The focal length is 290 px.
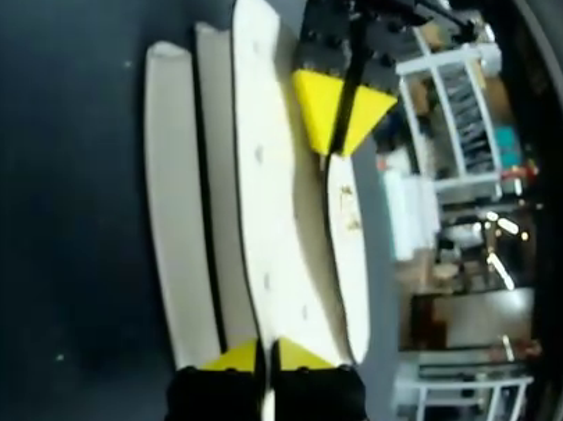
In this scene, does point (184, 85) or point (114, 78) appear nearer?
point (114, 78)

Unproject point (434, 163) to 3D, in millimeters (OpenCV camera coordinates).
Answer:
(1450, -461, 2515)

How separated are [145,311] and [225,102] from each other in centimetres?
11.3

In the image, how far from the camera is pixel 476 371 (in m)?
2.187

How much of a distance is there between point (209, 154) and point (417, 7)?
0.466 ft

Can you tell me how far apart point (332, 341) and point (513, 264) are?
4.820 m

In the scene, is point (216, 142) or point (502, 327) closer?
point (216, 142)

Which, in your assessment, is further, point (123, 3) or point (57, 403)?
point (123, 3)

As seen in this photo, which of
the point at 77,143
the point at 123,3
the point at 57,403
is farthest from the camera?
the point at 123,3

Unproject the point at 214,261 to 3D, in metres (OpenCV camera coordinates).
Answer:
(-0.032, 0.025, 0.140)

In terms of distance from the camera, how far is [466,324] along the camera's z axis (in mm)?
3617

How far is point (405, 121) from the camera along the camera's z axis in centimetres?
273.3

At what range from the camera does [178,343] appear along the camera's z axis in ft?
0.395

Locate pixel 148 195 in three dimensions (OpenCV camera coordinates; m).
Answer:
(-0.059, -0.007, 0.122)

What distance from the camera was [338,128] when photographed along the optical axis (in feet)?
0.448

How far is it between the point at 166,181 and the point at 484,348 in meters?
3.531

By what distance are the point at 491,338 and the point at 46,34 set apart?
5029 millimetres

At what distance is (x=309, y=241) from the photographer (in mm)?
138

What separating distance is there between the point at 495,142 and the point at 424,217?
127.3cm

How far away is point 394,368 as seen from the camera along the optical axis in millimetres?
480

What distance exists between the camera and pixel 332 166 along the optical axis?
0.473ft

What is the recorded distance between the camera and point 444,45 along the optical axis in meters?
2.183

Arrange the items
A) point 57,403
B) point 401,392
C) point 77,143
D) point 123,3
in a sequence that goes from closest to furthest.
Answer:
point 57,403 → point 77,143 → point 123,3 → point 401,392
